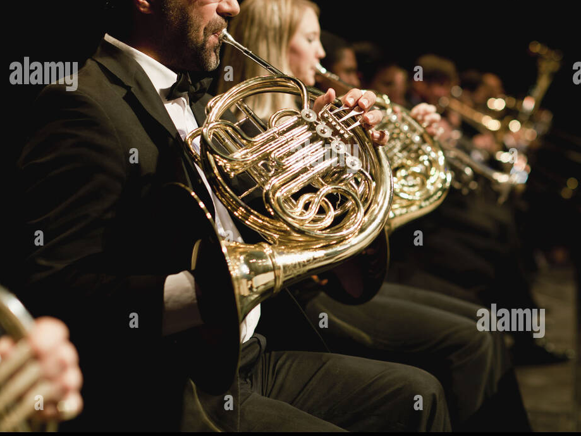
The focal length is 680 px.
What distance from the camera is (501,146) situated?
535 centimetres

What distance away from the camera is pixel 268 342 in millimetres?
1884

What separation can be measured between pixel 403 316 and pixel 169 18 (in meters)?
1.15

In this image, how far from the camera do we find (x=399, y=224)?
2.22m

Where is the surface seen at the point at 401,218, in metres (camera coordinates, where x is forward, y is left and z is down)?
(2.21, -0.36, 0.00)

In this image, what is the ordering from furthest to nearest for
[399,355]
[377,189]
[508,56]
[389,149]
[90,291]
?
1. [508,56]
2. [389,149]
3. [399,355]
4. [377,189]
5. [90,291]

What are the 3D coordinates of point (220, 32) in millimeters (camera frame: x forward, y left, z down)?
(1661, 171, -453)

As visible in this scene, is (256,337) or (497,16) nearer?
(256,337)

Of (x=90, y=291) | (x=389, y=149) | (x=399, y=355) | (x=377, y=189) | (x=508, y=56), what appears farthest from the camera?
(x=508, y=56)

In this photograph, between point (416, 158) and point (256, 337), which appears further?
point (416, 158)

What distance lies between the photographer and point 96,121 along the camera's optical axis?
1.42 m

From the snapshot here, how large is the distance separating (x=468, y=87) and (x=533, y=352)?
2850 millimetres

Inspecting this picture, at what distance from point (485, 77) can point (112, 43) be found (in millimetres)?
4739

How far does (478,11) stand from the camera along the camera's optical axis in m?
5.67

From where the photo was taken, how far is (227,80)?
2287 mm

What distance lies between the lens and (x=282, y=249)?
4.56ft

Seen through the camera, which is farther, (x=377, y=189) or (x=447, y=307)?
(x=447, y=307)

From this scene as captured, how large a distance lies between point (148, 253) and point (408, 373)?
2.36 ft

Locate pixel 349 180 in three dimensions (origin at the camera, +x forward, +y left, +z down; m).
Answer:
(1.66, -0.14, -0.09)

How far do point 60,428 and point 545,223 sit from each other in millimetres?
5997

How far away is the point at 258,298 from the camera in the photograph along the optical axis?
1.31 metres

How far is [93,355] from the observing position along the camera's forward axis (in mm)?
1407

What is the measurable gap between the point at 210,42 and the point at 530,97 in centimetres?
501
